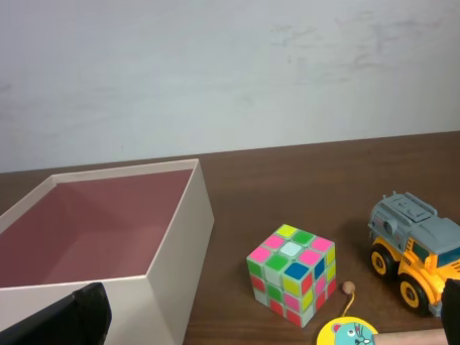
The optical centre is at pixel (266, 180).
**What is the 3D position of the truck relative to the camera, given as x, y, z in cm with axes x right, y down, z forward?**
(12.6, 6.1, 26.2)

